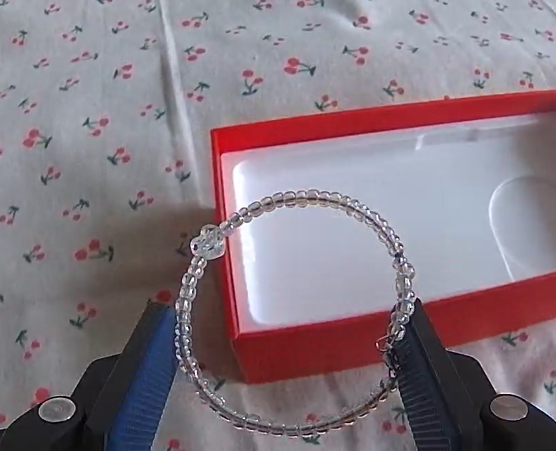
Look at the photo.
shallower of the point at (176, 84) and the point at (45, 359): the point at (45, 359)
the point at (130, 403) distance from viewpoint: 8.4cm
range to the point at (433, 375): 8.8cm
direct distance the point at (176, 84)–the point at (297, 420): 19.5cm
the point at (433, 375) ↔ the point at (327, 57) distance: 23.2cm
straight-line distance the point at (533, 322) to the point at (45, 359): 21.7cm
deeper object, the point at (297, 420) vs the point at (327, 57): the point at (327, 57)
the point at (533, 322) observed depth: 20.5cm
